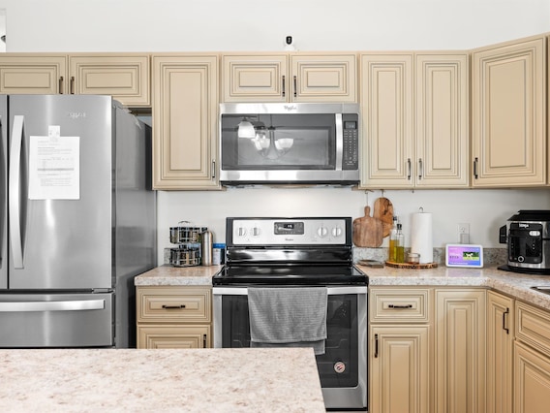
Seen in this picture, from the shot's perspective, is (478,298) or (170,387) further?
(478,298)

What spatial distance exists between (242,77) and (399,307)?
160cm

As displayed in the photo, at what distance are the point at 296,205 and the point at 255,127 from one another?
647 mm

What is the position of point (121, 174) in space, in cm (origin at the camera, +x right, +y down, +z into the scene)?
(-81, -17, 223)

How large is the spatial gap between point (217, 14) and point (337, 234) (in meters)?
1.69

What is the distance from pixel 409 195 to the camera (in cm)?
282

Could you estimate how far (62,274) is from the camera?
81.0 inches

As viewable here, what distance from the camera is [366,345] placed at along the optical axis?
7.27 feet

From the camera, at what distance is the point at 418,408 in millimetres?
2212

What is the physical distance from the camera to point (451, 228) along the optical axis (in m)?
2.82

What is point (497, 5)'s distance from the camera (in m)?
2.80

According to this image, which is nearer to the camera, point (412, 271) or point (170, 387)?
point (170, 387)

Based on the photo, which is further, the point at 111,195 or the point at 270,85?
the point at 270,85

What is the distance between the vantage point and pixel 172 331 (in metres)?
2.27

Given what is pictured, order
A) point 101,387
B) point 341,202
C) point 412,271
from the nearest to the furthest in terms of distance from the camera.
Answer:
point 101,387
point 412,271
point 341,202

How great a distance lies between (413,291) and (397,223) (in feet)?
2.17

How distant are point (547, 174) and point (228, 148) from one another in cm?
174

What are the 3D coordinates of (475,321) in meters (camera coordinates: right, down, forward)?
(1.05, 0.60, 2.20)

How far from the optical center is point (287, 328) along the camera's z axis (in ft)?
7.11

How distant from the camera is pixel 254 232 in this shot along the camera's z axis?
8.94 feet

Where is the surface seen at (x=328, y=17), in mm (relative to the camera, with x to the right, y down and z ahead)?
(365, -1279, 2861)

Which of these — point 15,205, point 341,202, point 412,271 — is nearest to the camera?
point 15,205

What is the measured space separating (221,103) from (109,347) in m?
1.46
